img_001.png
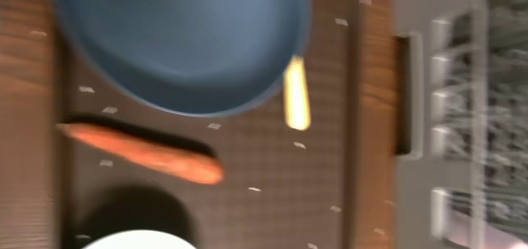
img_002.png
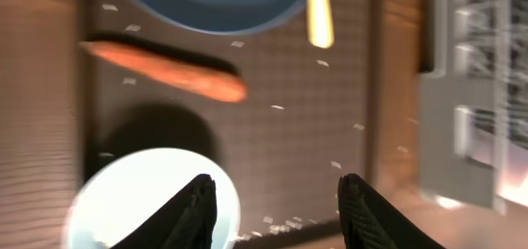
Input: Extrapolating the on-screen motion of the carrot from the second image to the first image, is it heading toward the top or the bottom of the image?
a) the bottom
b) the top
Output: a
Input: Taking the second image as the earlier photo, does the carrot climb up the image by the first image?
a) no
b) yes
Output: a
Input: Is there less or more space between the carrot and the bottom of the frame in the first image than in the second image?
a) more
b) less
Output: b
